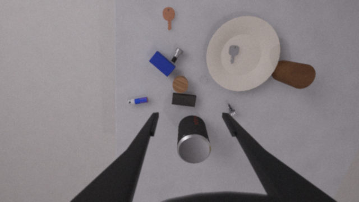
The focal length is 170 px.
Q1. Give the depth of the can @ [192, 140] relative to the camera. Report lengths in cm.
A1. 36.7

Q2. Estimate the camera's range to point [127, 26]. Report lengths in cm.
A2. 40.2

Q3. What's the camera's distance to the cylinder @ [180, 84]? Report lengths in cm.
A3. 41.6

